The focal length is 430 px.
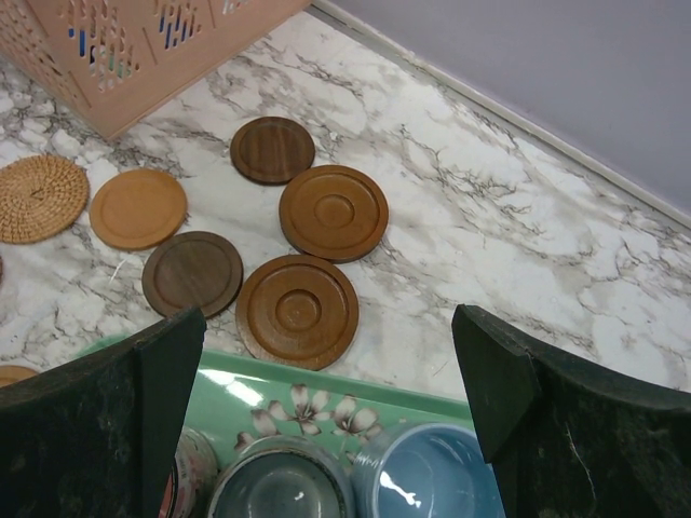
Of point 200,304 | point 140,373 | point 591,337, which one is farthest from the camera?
point 591,337

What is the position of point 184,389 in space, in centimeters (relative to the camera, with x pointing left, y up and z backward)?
(5.0, -3.9, -12.9)

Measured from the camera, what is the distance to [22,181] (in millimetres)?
410

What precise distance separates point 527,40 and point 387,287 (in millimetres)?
316

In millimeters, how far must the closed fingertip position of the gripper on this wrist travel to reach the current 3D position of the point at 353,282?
258

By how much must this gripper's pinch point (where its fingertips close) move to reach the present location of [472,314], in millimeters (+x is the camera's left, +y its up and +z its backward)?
(-45, 2, 19)

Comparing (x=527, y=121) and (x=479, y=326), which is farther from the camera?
(x=527, y=121)

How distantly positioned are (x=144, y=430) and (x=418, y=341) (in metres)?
0.309

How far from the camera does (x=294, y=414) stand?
34.8cm

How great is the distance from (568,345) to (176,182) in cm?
41.5

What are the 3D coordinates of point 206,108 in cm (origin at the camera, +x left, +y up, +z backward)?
(15.9, 17.2, -47.7)

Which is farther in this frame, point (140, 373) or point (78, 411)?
point (140, 373)

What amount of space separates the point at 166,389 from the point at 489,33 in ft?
1.689

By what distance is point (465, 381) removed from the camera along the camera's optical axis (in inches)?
5.38

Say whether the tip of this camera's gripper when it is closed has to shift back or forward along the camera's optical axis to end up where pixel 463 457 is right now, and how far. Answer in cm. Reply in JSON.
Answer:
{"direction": "forward", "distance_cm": 17.7}

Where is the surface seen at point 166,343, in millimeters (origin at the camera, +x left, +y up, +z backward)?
(50, -23, -117)

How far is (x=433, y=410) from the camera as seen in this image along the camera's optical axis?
360 millimetres

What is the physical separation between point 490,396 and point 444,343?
0.930 feet

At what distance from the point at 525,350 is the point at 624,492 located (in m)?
0.037

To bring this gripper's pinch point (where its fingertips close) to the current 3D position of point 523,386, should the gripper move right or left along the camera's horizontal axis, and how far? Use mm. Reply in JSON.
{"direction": "right", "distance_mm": 46}

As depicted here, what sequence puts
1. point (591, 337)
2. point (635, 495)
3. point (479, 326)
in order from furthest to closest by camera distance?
1. point (591, 337)
2. point (479, 326)
3. point (635, 495)

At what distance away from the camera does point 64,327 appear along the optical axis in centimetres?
36.3

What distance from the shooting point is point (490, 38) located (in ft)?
1.587

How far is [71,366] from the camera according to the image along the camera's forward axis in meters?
0.091

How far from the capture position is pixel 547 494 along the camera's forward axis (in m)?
0.084

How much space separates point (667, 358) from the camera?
40.5cm

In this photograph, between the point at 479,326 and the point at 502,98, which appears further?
the point at 502,98
